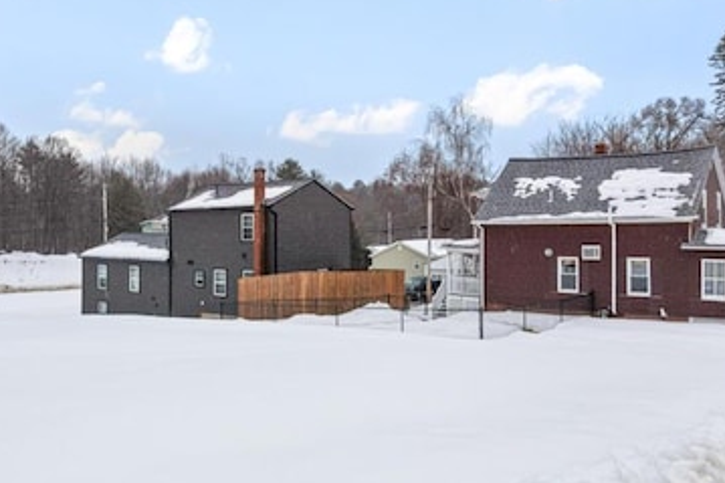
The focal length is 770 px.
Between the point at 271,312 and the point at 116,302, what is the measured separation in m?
12.2

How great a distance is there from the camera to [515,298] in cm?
2908

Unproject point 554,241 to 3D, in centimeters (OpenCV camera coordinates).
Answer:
(682, 6, 2866)

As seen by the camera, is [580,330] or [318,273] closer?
[580,330]

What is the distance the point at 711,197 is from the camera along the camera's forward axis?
3083 centimetres

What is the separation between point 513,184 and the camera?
3097cm

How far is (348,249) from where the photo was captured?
1619 inches

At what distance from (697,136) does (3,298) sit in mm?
59814

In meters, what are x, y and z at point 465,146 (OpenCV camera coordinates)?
(7.65, -7.05, 60.24)

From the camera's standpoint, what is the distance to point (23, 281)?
60458 millimetres

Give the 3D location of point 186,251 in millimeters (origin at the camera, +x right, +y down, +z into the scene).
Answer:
(-8653, 504, 37388)

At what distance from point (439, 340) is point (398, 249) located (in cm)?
3287

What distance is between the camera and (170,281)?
3798 centimetres

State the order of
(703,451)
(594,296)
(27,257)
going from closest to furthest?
1. (703,451)
2. (594,296)
3. (27,257)

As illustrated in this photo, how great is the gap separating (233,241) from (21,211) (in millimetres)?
47565

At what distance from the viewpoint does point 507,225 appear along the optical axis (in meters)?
29.3

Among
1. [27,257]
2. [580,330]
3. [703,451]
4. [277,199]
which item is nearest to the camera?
[703,451]

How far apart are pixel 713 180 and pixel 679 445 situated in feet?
85.7

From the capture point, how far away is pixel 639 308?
27.3 metres

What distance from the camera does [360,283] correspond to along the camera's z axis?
31746 mm

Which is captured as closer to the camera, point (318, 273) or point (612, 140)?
point (318, 273)

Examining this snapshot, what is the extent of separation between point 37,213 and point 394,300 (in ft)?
182

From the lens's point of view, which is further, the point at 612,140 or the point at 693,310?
the point at 612,140
